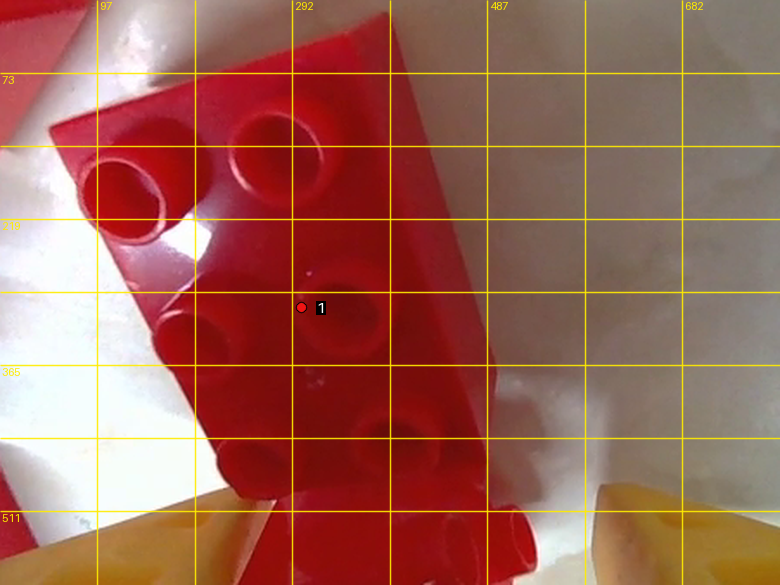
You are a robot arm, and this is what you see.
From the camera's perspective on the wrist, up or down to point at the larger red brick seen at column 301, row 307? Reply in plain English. In the camera picture, the vertical way to aim at the larger red brick seen at column 301, row 307 is up.
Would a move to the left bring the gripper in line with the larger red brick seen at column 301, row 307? Yep
